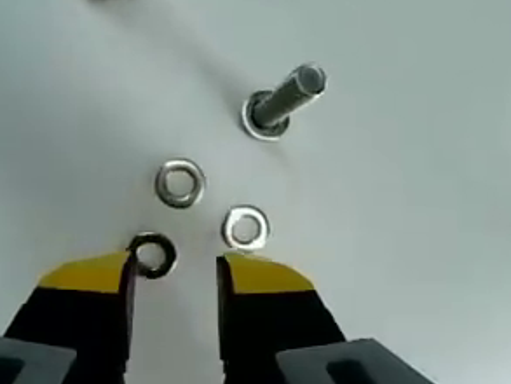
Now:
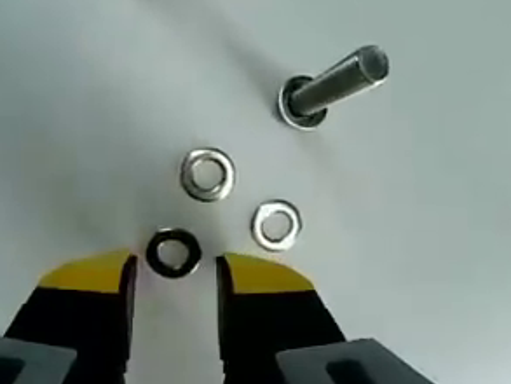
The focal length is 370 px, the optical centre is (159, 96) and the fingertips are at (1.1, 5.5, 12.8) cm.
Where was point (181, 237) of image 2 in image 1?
[159, 241]
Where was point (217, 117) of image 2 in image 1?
[188, 131]
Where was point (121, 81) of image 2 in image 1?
[99, 100]
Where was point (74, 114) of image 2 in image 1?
[58, 131]
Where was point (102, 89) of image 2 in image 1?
[82, 108]
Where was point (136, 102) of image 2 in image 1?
[114, 119]
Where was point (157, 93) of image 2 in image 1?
[133, 110]
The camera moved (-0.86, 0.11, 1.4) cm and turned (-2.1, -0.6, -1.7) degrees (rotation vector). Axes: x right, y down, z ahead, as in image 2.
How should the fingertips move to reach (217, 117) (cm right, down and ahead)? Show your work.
In image 1: (188, 131)
Lens distortion: small
Corrected for the turn = (188, 131) rotated by (2.1, 0.6, 1.7) degrees = (191, 118)
Disparity in x = 191 - 217 = -26 px
Pixels from centre = 191 - 159 = 32 px
Depth = (focal length * move right - pixels from centre * move ahead) / disparity = (370 * (-0.86) - 32 * 1.4) / (-26) = (-318.2 - 44.8) / (-26) = -363 / (-26) = 14.0 cm
Right of the camera = (x - centre x) * depth / focal length = (217 - 159) * 14.0 / 370 = 2.2 cm
Down from the camera = (y - centre y) * depth / focal length = (117 - 96) * 14.0 / 370 = 0.8 cm
From the fingertips = (right, down, depth) - fingertips = (2.2, 0.8, 14.0) - (1.1, 5.5, 12.8) = (1.1, -4.7, 1.2) cm
Is that point where the fingertips would close? no
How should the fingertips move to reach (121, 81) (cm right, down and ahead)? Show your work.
In image 1: (99, 100)
Lens distortion: small
Corrected for the turn = (99, 100) rotated by (2.1, 0.6, 1.7) degrees = (103, 85)
Disparity in x = 103 - 121 = -18 px
Pixels from centre = 103 - 159 = -56 px
Depth = (focal length * move right - pixels from centre * move ahead) / disparity = (370 * (-0.86) - (-56) * 1.4) / (-18) = (-318.2 - (-78.4)) / (-18) = -239.8 / (-18) = 13.3 cm
Right of the camera = (x - centre x) * depth / focal length = (121 - 159) * 13.3 / 370 = -1.4 cm
Down from the camera = (y - centre y) * depth / focal length = (81 - 96) * 13.3 / 370 = -0.5 cm
From the fingertips = (right, down, depth) - fingertips = (-1.4, -0.5, 13.3) - (1.1, 5.5, 12.8) = (-2.5, -6.0, 0.5) cm
Is that point where the fingertips would close? no
